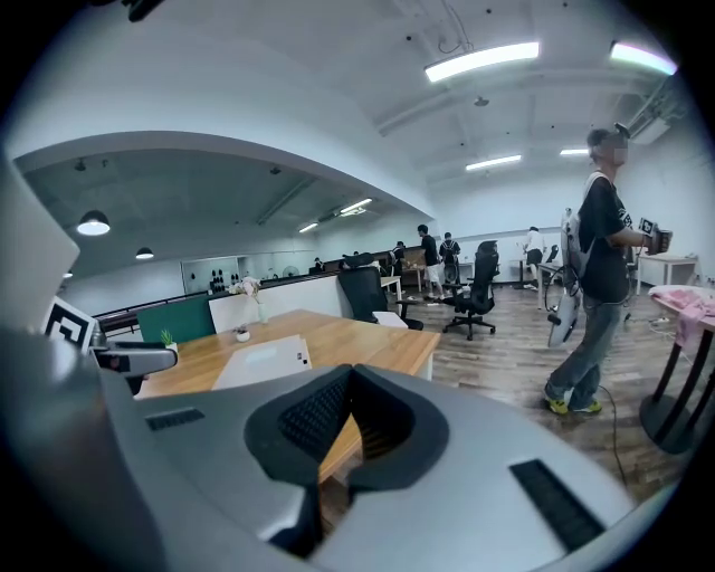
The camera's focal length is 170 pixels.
dist the folder located at (267,360) to point (483,222): 536 centimetres.
measured depth of point (303,366): 36 centimetres.
viewer distance to the folder located at (267,360): 40 centimetres.
sensor-to-point (483,222) distance: 381 centimetres.
depth at point (222,206): 405 centimetres.
direct distance point (303,366)–point (492,175): 570 centimetres.
